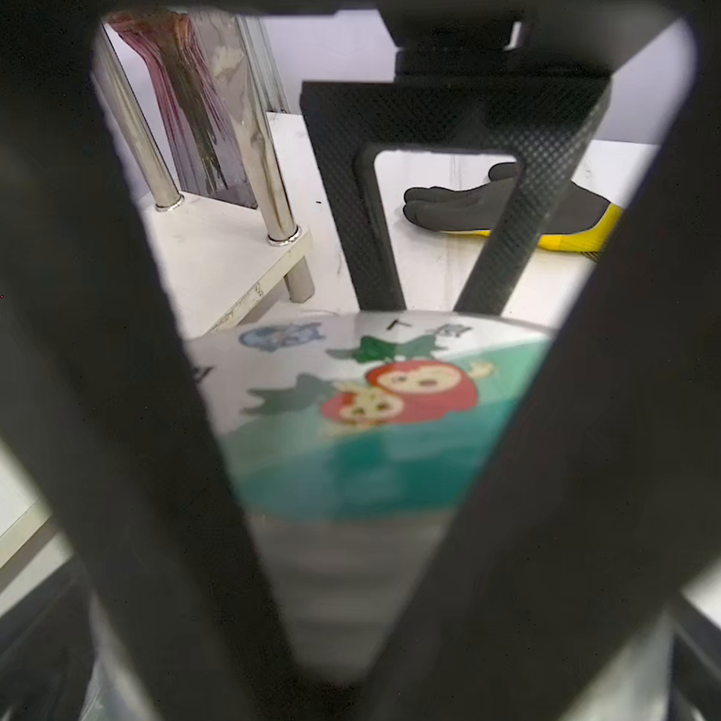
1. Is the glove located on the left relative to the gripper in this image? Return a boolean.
false
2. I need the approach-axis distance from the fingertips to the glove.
roughly 41cm
